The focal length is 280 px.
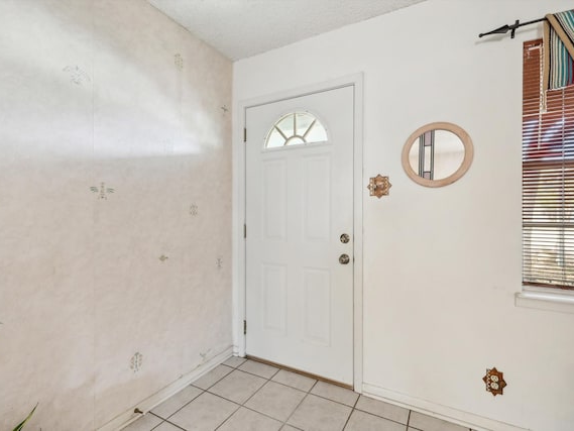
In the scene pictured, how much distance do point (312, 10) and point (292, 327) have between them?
2182mm

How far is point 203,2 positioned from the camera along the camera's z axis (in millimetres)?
1735

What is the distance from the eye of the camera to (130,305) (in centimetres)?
167

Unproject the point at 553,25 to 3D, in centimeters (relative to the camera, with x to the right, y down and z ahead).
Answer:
(130, -92, 133)

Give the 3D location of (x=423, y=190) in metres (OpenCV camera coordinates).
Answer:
(0.83, -0.15, 1.68)

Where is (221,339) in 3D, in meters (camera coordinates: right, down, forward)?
(-0.53, 1.01, 2.31)

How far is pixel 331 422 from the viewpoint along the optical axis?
5.31ft

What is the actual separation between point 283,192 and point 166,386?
1.53 metres

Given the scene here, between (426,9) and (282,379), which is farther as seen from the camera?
(282,379)

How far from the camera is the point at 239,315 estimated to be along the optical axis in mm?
2385

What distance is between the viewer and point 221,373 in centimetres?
213

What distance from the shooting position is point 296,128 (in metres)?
2.12

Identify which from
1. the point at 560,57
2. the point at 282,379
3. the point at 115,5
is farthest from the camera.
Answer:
the point at 282,379

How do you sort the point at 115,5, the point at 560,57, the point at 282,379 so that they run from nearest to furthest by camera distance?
the point at 560,57 → the point at 115,5 → the point at 282,379

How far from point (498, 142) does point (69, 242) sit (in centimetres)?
227

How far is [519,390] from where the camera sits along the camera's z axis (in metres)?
1.45

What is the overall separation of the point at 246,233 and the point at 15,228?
4.56 feet

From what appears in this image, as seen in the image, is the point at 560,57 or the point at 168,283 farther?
the point at 168,283

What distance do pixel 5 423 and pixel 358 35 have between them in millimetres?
2717

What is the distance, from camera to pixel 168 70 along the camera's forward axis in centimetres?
188

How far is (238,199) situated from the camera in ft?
7.80

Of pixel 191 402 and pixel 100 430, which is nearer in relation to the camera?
pixel 100 430

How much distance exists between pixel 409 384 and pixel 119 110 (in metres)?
2.36
